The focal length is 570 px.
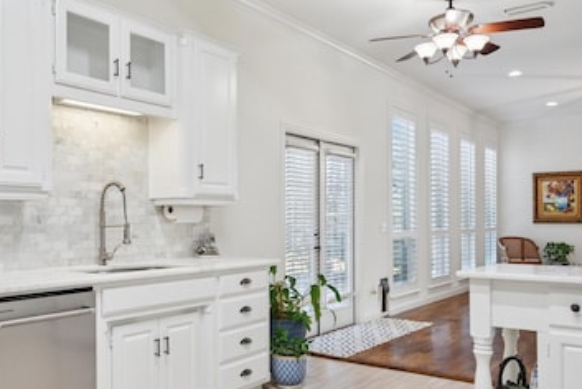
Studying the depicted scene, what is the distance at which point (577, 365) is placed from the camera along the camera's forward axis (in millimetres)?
2801

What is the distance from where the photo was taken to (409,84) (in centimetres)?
762

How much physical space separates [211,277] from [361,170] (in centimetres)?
330

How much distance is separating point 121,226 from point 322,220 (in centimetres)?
256

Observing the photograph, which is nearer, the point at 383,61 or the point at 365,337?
the point at 365,337

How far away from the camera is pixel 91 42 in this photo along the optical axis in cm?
309

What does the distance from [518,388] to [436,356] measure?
1743 mm

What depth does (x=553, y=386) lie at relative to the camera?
9.38 feet

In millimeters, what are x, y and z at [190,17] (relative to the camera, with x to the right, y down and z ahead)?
(-759, -1310, 4233)

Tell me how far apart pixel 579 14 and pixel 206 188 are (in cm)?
387

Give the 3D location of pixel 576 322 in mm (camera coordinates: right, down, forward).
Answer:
(1299, 600, 2816)

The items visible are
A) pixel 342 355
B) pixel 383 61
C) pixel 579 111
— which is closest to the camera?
pixel 342 355

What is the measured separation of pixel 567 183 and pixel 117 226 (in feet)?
29.4

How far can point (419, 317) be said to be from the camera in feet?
22.5

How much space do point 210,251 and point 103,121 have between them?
49.1 inches

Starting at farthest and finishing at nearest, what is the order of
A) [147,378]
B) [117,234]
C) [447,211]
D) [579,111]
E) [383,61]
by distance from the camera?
[579,111], [447,211], [383,61], [117,234], [147,378]

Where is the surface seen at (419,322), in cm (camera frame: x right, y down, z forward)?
(140, 143, 648)

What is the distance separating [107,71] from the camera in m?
3.16

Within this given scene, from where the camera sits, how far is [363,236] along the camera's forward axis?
6.29 meters

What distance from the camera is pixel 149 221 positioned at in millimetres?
3758

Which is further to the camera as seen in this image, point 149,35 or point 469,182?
point 469,182

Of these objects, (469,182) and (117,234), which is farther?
(469,182)

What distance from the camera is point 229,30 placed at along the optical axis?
4.61 metres
